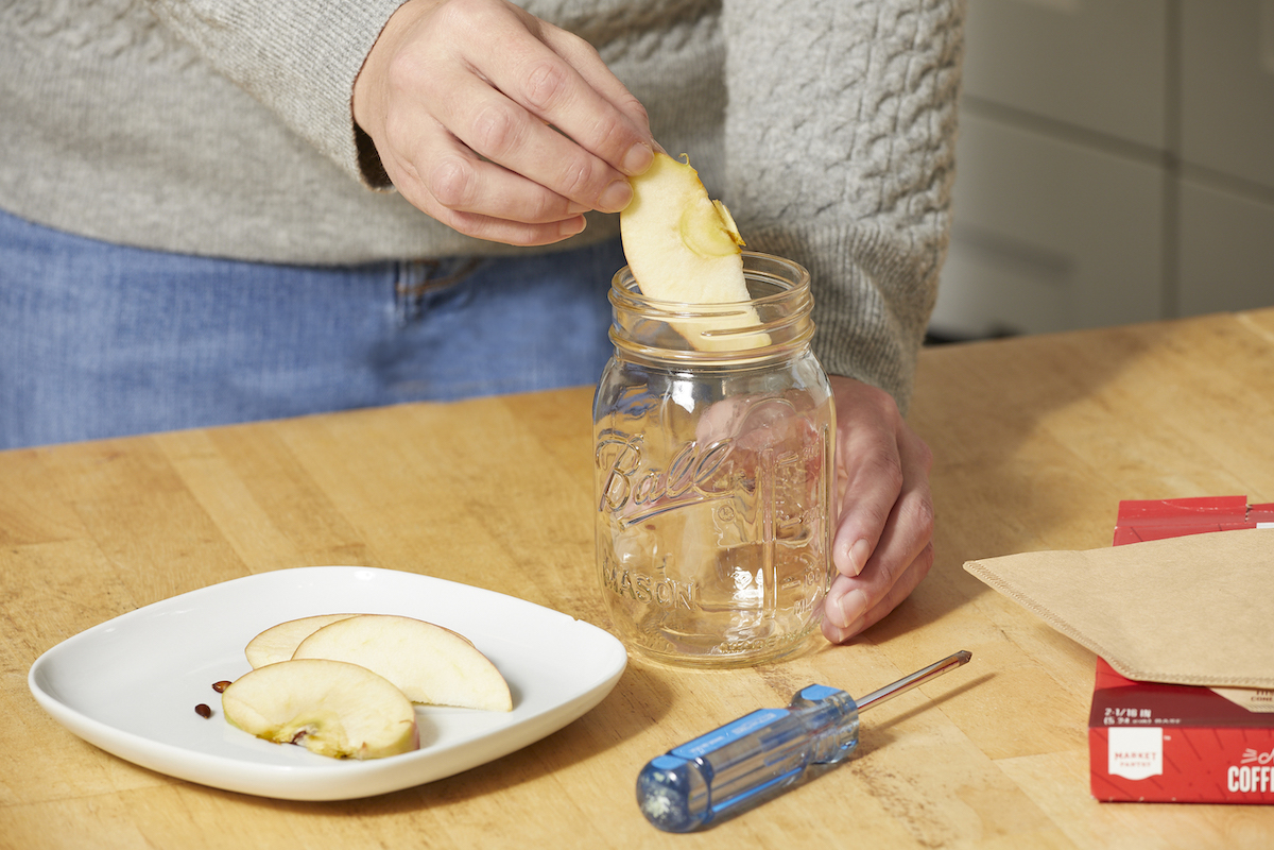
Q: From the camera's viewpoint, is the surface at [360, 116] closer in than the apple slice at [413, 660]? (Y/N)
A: N
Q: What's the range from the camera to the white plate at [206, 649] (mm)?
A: Approximately 681 millimetres
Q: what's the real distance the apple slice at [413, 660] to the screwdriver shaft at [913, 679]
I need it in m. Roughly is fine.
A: Approximately 0.16 metres
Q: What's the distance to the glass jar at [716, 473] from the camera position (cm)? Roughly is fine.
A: Approximately 69 centimetres
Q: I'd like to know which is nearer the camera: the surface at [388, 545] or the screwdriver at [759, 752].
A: The screwdriver at [759, 752]
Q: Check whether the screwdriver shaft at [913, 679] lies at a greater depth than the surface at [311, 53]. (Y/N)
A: N
